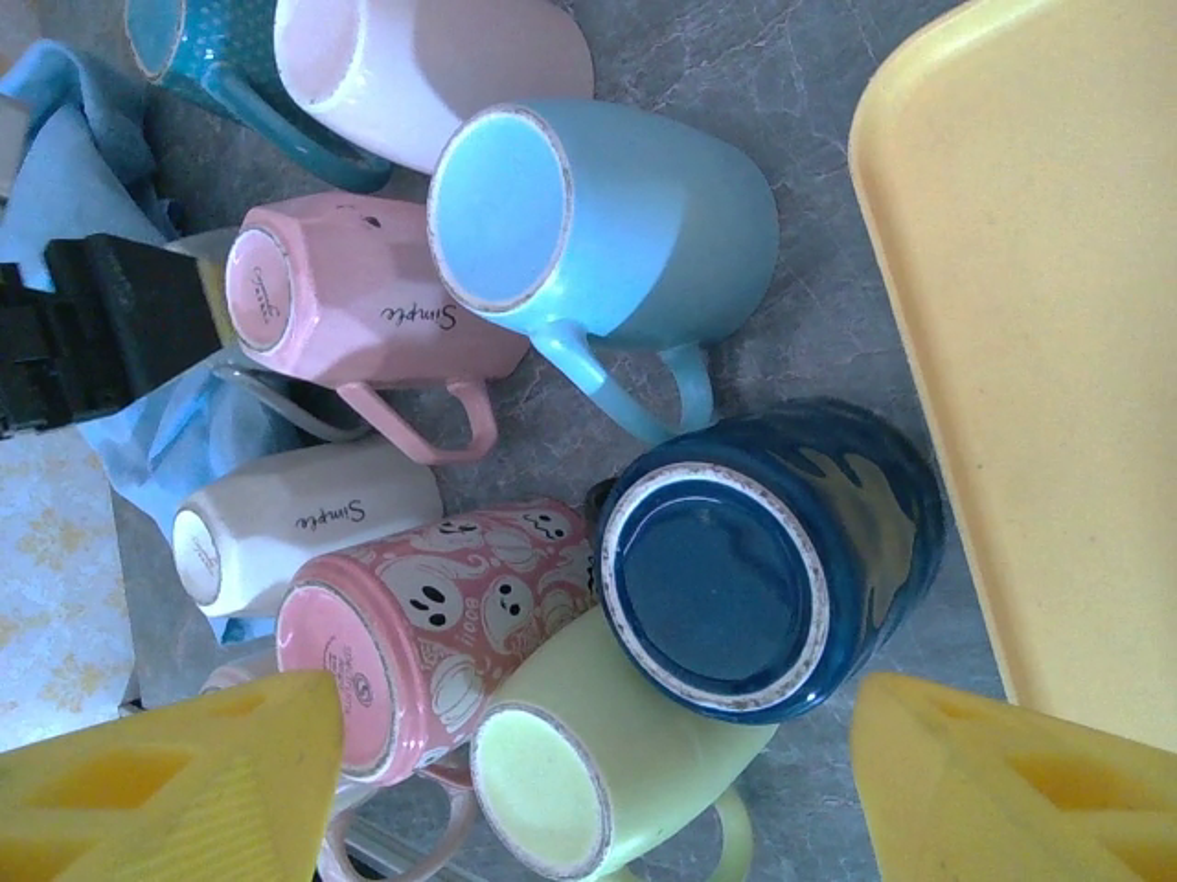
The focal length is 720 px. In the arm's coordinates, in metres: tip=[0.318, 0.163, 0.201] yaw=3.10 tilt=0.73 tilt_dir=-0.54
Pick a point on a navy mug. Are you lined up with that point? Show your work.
Navy mug: pixel (769, 542)
Spot straight below the gripper: (891, 516)
Offset right in the picture ≈ -0.023 m
Offset up in the picture ≈ -0.005 m
Picture right, in the arm's axes = (cos(yaw), sin(yaw)) = (cos(3.10), sin(3.10)) = (-0.999, 0.042)
Picture up, in the arm's axes = (-sin(yaw), cos(yaw)) = (-0.042, -0.999)
Move = offset right × picture right + offset up × picture up = -0.023 × (-0.999, 0.042) + (-0.005) × (-0.042, -0.999) = (0.023, 0.004) m
Target = tip + move = (0.318, 0.163) + (0.023, 0.004) = (0.341, 0.167) m
Distance to move = √(0.023² + 0.004²) = 0.023 m
Lined up (within 0.02 m)? 0.023 ≥ 0.02, so no
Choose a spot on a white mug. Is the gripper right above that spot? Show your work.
White mug: pixel (390, 72)
Spot straight below the gripper: (891, 516)
Offset right in the picture ≈ -0.155 m
Offset up in the picture ≈ 0.135 m
Picture right, in the arm's axes = (cos(yaw), sin(yaw)) = (cos(3.10), sin(3.10)) = (-0.999, 0.042)
Picture up, in the arm's axes = (-sin(yaw), cos(yaw)) = (-0.042, -0.999)
Move = offset right × picture right + offset up × picture up = -0.155 × (-0.999, 0.042) + 0.135 × (-0.042, -0.999) = (0.149, -0.141) m
Target = tip + move = (0.318, 0.163) + (0.149, -0.141) = (0.467, 0.022) m
Distance to move = √(0.149² + (-0.141)²) = 0.205 m
Lined up (within 0.02 m)? 0.205 ≥ 0.02, so no
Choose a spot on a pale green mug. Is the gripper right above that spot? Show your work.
Pale green mug: pixel (591, 767)
Spot straight below the gripper: (891, 516)
Offset right in the picture ≈ -0.068 m
Offset up in the picture ≈ -0.077 m
Picture right, in the arm's axes = (cos(yaw), sin(yaw)) = (cos(3.10), sin(3.10)) = (-0.999, 0.042)
Picture up, in the arm's axes = (-sin(yaw), cos(yaw)) = (-0.042, -0.999)
Move = offset right × picture right + offset up × picture up = -0.068 × (-0.999, 0.042) + (-0.077) × (-0.042, -0.999) = (0.071, 0.074) m
Target = tip + move = (0.318, 0.163) + (0.071, 0.074) = (0.389, 0.237) m
Distance to move = √(0.071² + 0.074²) = 0.103 m
Lined up (within 0.02 m)? 0.103 ≥ 0.02, so no
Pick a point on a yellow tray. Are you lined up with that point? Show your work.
Yellow tray: pixel (1016, 133)
Spot straight below the gripper: (891, 516)
Offset right in the picture ≈ 0.016 m
Offset up in the picture ≈ 0.108 m
Picture right, in the arm's axes = (cos(yaw), sin(yaw)) = (cos(3.10), sin(3.10)) = (-0.999, 0.042)
Picture up, in the arm's axes = (-sin(yaw), cos(yaw)) = (-0.042, -0.999)
Move = offset right × picture right + offset up × picture up = 0.016 × (-0.999, 0.042) + 0.108 × (-0.042, -0.999) = (-0.021, -0.107) m
Target = tip + move = (0.318, 0.163) + (-0.021, -0.107) = (0.297, 0.056) m
Distance to move = √((-0.021)² + (-0.107)²) = 0.109 m
Lined up (within 0.02 m)? 0.109 ≥ 0.02, so no
